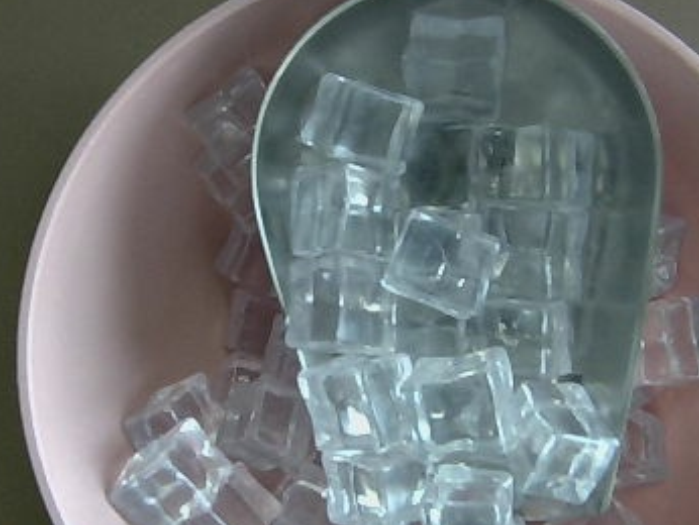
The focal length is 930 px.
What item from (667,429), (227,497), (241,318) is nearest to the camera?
(227,497)

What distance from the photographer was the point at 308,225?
24.1 centimetres

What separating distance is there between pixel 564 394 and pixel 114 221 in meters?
0.13

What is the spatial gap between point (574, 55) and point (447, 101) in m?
0.04

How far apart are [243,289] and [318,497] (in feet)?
0.25

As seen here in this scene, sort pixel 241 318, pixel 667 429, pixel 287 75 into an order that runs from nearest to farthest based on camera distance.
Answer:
pixel 287 75 < pixel 667 429 < pixel 241 318

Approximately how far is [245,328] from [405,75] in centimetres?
10.6

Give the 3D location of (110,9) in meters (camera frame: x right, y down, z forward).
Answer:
(-0.086, -0.091, 0.336)

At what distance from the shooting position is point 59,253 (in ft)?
0.77

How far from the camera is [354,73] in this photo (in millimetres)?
238

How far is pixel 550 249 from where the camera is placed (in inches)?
9.37

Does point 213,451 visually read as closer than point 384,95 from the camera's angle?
No

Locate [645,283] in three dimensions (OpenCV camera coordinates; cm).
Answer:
(7.0, 0.5, 22.2)

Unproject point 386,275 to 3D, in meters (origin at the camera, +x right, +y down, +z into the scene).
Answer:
(0.009, 0.003, 0.238)

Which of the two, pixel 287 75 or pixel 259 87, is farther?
pixel 259 87

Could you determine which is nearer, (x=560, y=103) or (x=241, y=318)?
(x=560, y=103)

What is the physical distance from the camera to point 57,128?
1.092ft

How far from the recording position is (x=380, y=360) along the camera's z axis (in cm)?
23.7

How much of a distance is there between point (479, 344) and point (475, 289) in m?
0.02

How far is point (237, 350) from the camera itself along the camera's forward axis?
298 millimetres

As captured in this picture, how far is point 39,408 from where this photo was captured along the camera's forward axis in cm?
22.9

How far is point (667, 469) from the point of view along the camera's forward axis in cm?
27.7

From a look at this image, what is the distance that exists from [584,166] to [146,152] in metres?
0.12
